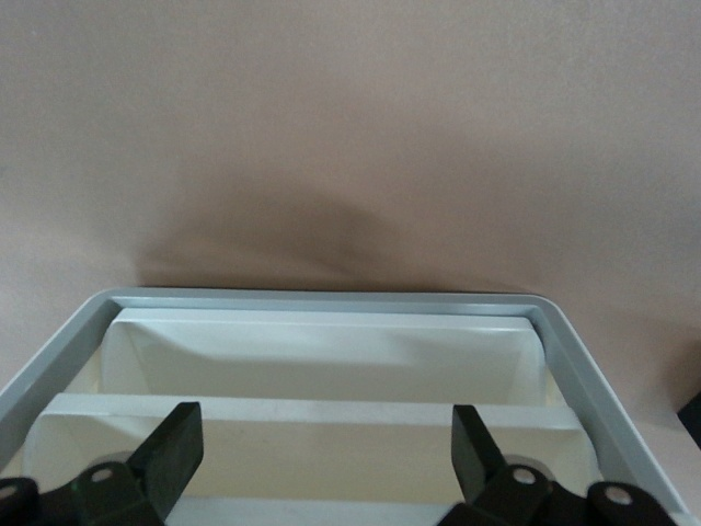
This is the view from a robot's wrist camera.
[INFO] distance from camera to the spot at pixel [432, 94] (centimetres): 20
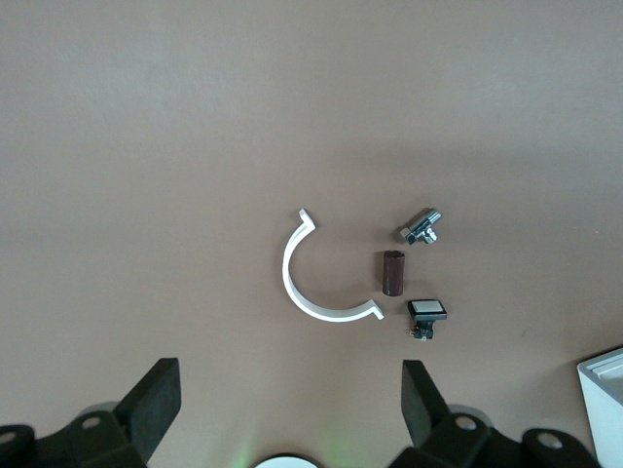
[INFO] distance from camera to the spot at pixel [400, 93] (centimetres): 48
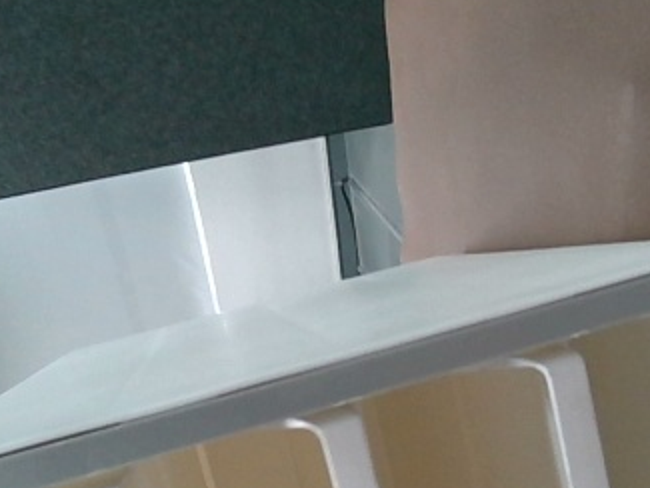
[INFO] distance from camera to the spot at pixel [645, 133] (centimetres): 32
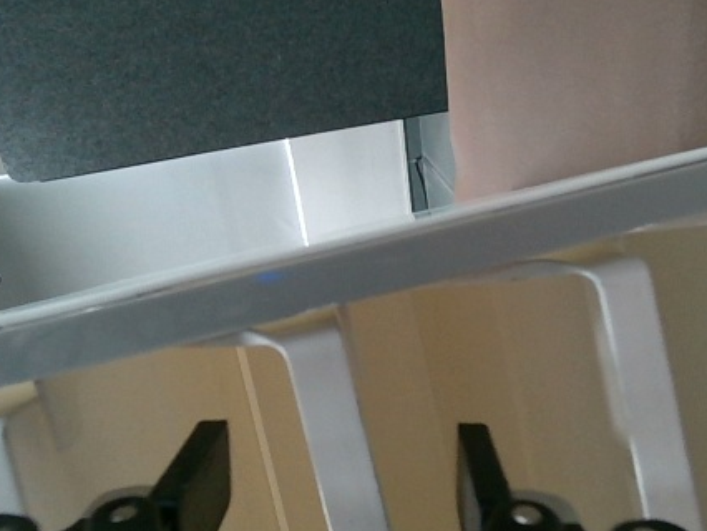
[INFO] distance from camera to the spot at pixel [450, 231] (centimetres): 12
